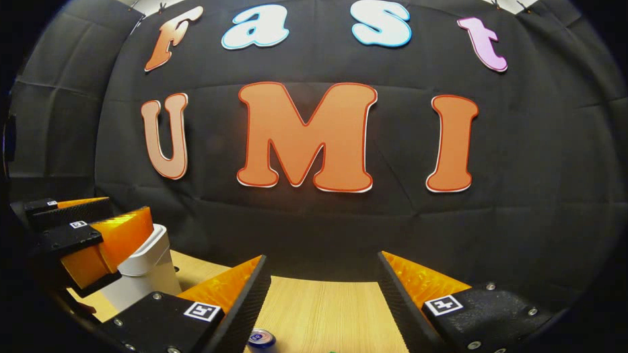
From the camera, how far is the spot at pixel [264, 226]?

22.9 inches

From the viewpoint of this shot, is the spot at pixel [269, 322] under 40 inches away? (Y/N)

Y

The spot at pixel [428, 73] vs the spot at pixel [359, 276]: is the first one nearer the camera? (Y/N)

Y

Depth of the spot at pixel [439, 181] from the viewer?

19.9 inches

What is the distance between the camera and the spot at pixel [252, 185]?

21.8 inches

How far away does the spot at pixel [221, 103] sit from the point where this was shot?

20.8 inches

